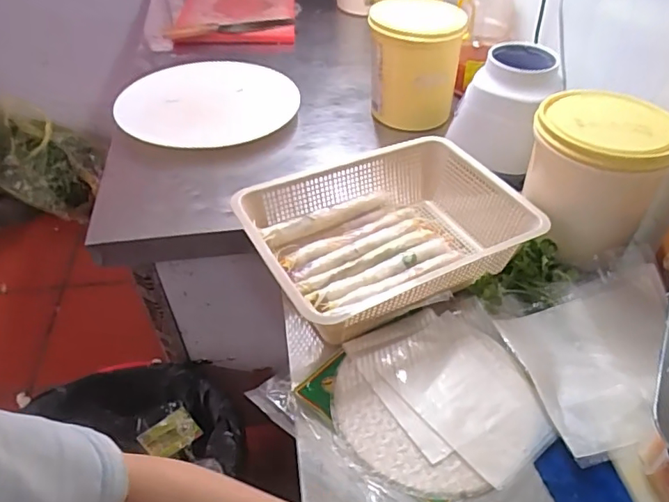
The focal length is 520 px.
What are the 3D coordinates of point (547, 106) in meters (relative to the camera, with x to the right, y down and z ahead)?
(0.273, -0.183, 0.656)

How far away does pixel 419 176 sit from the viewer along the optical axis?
78.4 centimetres

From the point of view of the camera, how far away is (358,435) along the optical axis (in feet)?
1.693

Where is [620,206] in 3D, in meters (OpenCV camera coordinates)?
(0.358, -0.055, 0.626)

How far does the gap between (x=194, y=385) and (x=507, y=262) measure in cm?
66.0

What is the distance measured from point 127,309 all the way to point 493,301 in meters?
1.463

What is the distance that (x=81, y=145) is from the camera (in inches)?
74.43

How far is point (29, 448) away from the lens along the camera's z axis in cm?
27.7

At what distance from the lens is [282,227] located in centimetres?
68.7

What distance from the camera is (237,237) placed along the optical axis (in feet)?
2.700

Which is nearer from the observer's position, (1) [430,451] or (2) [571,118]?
(1) [430,451]

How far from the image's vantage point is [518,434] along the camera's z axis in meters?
0.508

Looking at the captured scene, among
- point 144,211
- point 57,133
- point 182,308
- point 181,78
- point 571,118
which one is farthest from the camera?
point 57,133

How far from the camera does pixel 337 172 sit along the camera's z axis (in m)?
0.727

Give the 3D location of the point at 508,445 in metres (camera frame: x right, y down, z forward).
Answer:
(0.178, 0.199, 0.502)

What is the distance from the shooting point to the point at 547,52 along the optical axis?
823 millimetres

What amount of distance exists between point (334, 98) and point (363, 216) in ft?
1.529

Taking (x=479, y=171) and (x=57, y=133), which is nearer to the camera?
(x=479, y=171)

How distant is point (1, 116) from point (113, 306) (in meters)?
0.743

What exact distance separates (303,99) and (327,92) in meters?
0.078

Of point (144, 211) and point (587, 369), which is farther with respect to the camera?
point (144, 211)

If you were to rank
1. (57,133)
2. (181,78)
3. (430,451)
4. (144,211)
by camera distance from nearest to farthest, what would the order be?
(430,451), (144,211), (181,78), (57,133)

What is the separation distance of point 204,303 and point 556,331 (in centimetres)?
60.8
